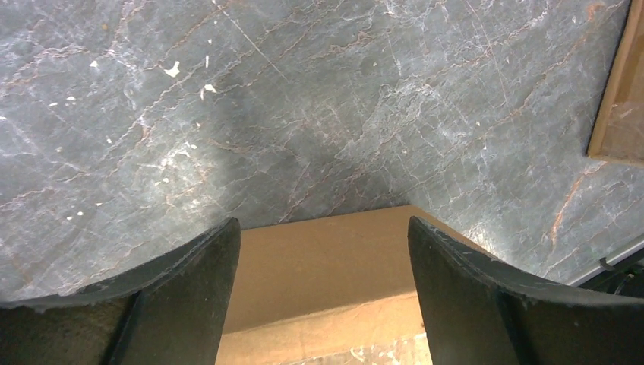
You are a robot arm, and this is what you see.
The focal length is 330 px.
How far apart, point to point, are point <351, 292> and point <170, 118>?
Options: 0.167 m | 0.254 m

0.167 m

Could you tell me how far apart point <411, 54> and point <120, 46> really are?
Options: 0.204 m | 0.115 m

0.204 m

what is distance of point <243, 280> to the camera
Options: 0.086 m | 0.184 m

0.184 m

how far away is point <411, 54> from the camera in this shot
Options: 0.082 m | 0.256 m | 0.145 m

0.256 m

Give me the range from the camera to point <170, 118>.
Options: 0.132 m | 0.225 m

0.225 m

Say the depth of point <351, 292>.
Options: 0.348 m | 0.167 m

0.167 m

